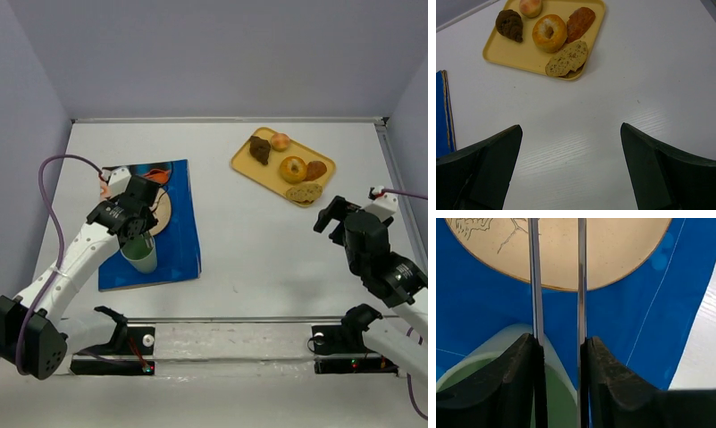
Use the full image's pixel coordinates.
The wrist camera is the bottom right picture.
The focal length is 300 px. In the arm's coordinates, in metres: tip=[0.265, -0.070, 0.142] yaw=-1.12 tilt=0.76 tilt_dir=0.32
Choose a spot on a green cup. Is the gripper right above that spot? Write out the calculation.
Green cup: at (560, 420)
Going straight down, the gripper lands at: (551, 307)
Offset right in the picture ≈ -0.001 m
Offset up in the picture ≈ -0.048 m
Picture right, in the arm's axes = (cos(yaw), sin(yaw)) = (cos(-1.12), sin(-1.12)) = (0.436, -0.900)
Picture up, in the arm's axes = (-sin(yaw), cos(yaw)) = (0.900, 0.436)
Move = offset right × picture right + offset up × picture up = -0.001 × (0.436, -0.900) + (-0.048) × (0.900, 0.436) = (-0.044, -0.020) m
Target = tip + move = (0.265, -0.070) + (-0.044, -0.020) = (0.221, -0.090) m
Length of the move = √((-0.044)² + (-0.020)²) = 0.048 m
Lined up (within 0.02 m)? 0.048 ≥ 0.02, so no
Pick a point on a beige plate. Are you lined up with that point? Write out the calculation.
Beige plate: at (633, 222)
Going straight down, the gripper lands at: (551, 307)
Offset right in the picture ≈ 0.073 m
Offset up in the picture ≈ 0.076 m
Picture right, in the arm's axes = (cos(yaw), sin(yaw)) = (cos(-1.12), sin(-1.12)) = (0.436, -0.900)
Picture up, in the arm's axes = (-sin(yaw), cos(yaw)) = (0.900, 0.436)
Move = offset right × picture right + offset up × picture up = 0.073 × (0.436, -0.900) + 0.076 × (0.900, 0.436) = (0.100, -0.033) m
Target = tip + move = (0.265, -0.070) + (0.100, -0.033) = (0.365, -0.103) m
Length of the move = √(0.100² + (-0.033)²) = 0.105 m
Lined up (within 0.02 m)? 0.105 ≥ 0.02, so no
